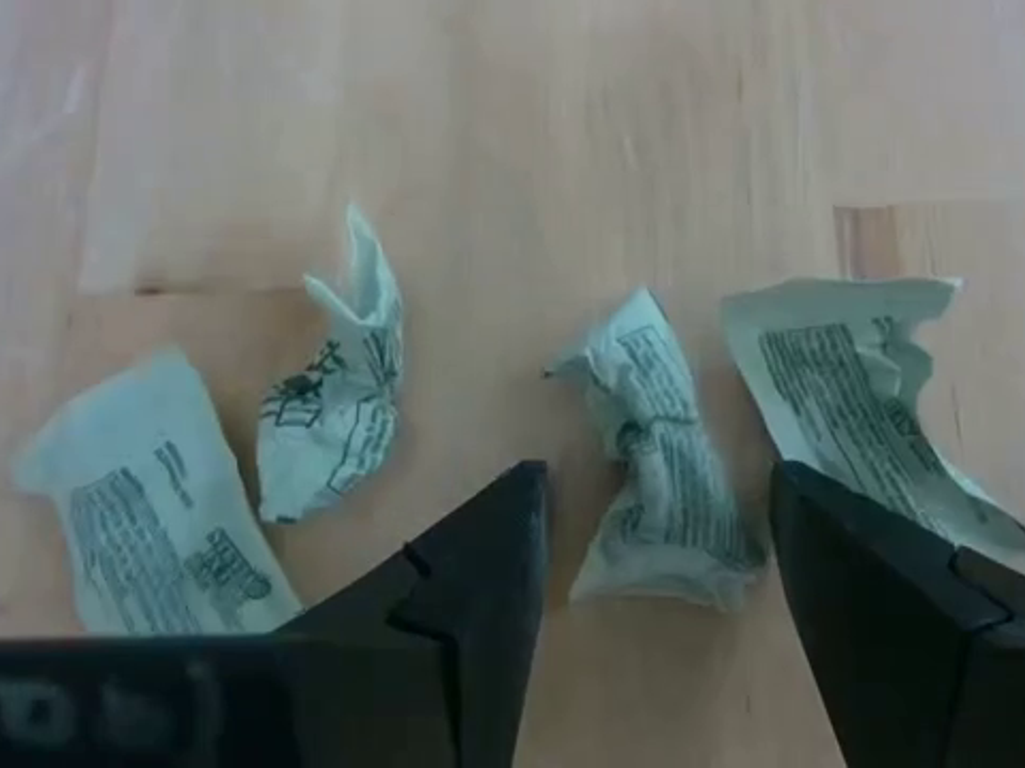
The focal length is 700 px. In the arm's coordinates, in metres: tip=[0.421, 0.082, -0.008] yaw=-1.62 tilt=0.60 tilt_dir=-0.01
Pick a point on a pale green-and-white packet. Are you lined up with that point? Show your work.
Pale green-and-white packet: pixel (677, 547)
Spot straight below the gripper: (678, 500)
Error right in the picture ~ -0.001 m
Error up in the picture ~ -0.007 m
Picture right, in the arm's axes = (cos(yaw), sin(yaw)) = (cos(-1.62), sin(-1.62)) = (-0.049, -0.999)
Picture up, in the arm's axes = (-sin(yaw), cos(yaw)) = (0.999, -0.049)
Move = error right * picture right + error up * picture up = -0.001 * (-0.049, -0.999) + (-0.007) * (0.999, -0.049) = (-0.007, 0.001) m
Target = tip + move = (0.421, 0.082) + (-0.007, 0.001) = (0.414, 0.083) m
Distance to move = sqrt((-0.007)**2 + 0.001**2) = 0.007 m
Lined up (within 0.02 m)? 0.007 < 0.02, so yes
